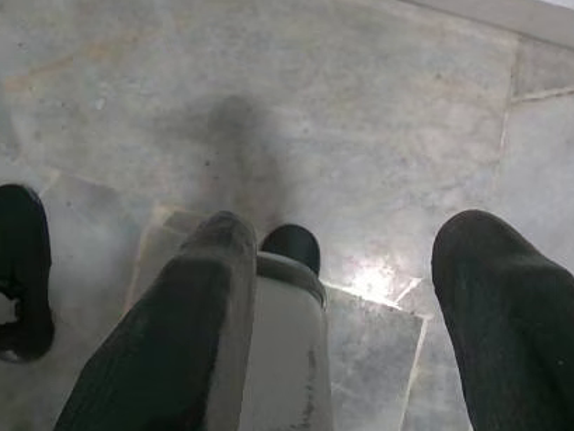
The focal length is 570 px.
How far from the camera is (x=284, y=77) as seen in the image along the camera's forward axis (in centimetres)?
63.2

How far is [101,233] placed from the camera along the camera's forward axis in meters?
0.643

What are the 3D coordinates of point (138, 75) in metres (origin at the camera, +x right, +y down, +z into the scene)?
(-0.169, -0.159, 0.642)

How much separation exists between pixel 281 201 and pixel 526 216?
0.887 ft

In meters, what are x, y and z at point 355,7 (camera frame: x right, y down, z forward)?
(0.077, -0.232, 0.626)

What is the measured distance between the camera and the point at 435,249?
0.336 feet

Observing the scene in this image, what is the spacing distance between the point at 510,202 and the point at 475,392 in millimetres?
579

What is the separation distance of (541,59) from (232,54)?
34.3cm

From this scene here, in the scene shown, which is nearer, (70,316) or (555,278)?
(555,278)

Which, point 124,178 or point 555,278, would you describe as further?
point 124,178

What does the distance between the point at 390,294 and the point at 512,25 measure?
319 millimetres

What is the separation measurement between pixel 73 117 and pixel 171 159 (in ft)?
0.405

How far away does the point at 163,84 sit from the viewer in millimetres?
640

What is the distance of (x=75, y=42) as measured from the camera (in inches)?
25.44

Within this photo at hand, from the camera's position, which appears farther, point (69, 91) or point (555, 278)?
point (69, 91)

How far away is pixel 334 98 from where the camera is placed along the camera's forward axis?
0.628 m

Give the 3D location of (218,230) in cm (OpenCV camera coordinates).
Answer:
(-1.1, 0.2, 8.9)

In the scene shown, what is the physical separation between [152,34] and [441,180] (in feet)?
1.195

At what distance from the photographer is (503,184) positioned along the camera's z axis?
617 mm

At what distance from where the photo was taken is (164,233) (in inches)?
25.15

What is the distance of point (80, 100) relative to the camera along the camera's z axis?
0.645 m
